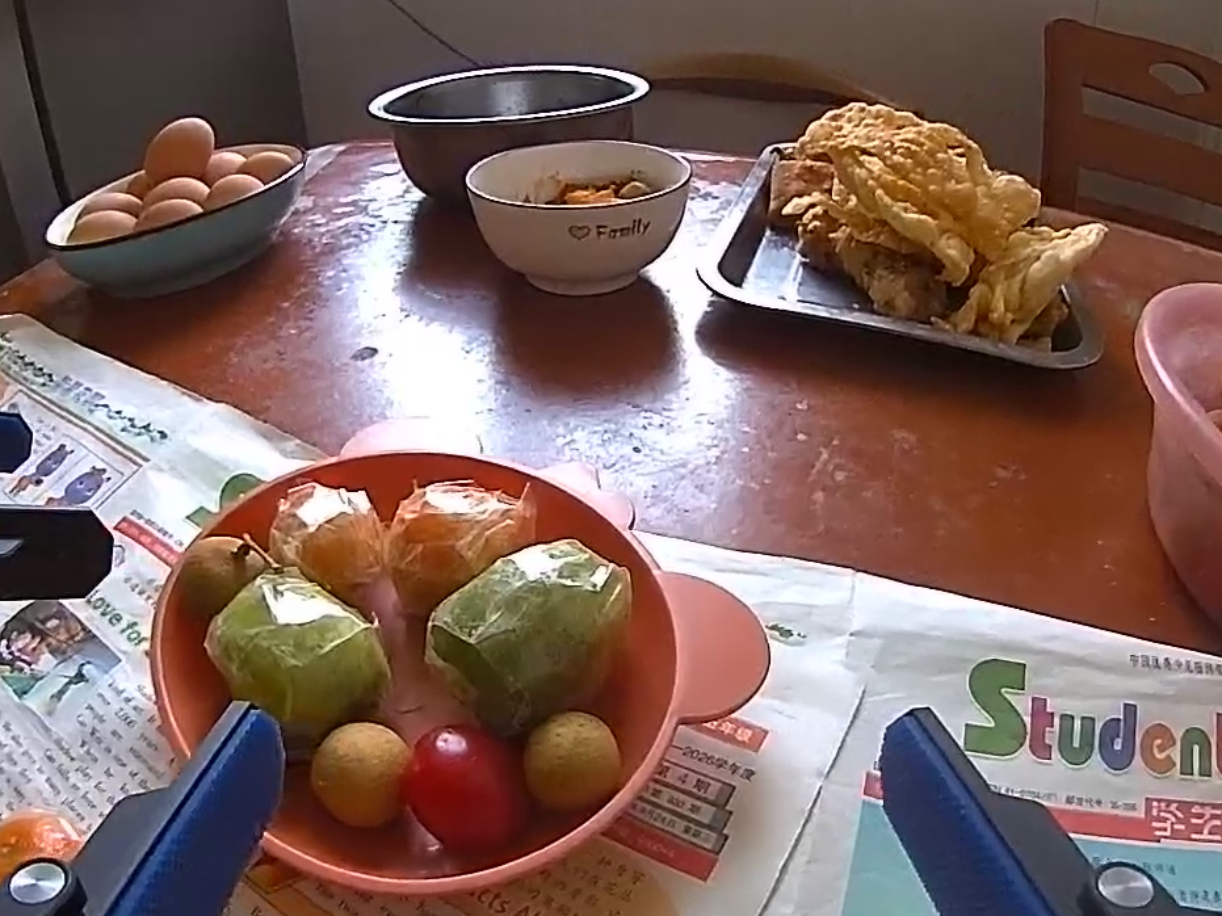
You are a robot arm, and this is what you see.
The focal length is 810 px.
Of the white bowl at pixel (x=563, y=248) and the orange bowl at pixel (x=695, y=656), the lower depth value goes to the orange bowl.
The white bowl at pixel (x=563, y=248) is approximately 3.9 in in width.
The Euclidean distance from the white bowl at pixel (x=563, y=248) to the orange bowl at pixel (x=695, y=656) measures 9.2 in.
